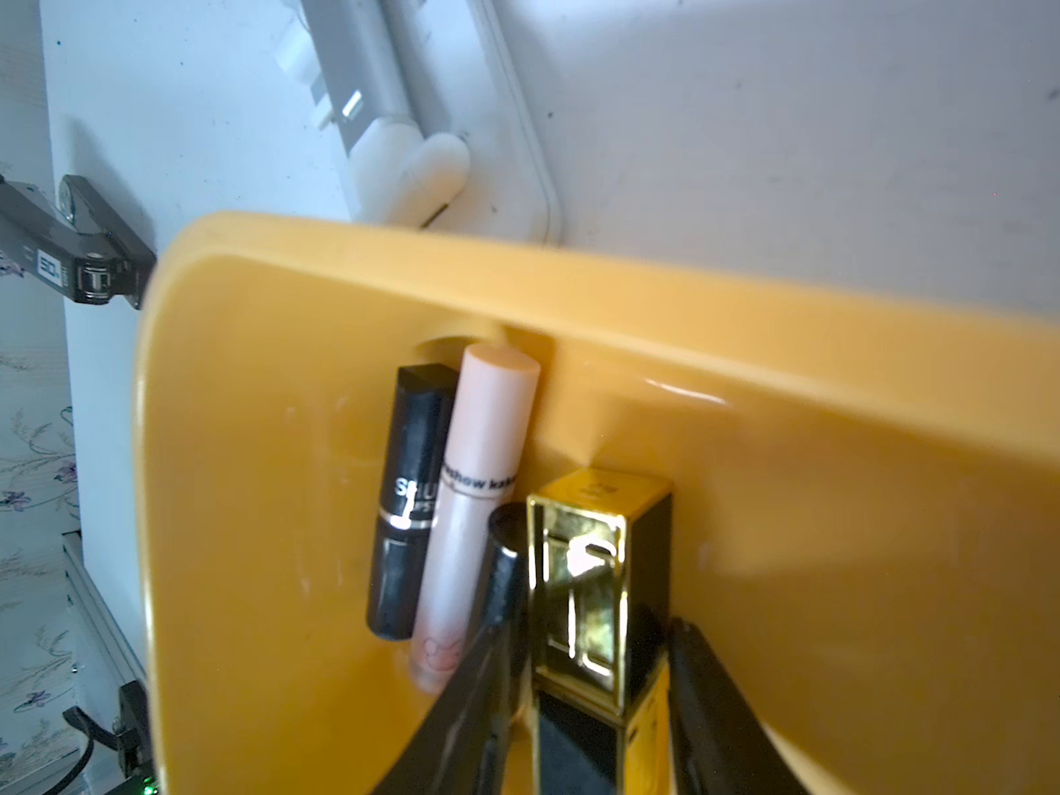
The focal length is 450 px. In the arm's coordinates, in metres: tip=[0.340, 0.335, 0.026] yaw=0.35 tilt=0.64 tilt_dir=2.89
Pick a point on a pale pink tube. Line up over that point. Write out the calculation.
Pale pink tube: at (499, 373)
Where the gripper would land: (582, 649)
Error right in the image: about -0.024 m
Error up in the image: about 0.054 m
Image right, in the arm's axes = (cos(yaw), sin(yaw)) = (cos(0.35), sin(0.35)) = (0.939, 0.343)
Image up, in the arm's axes = (-sin(yaw), cos(yaw)) = (-0.343, 0.939)
Move = error right * image right + error up * image up = -0.024 * (0.939, 0.343) + 0.054 * (-0.343, 0.939) = (-0.041, 0.042) m
New position = tip + move = (0.340, 0.335) + (-0.041, 0.042) = (0.299, 0.377) m
Length of the move = sqrt((-0.041)^2 + 0.042^2) = 0.059 m
Lined up to begin with (within 0.02 m)? 0.059 >= 0.02, so no
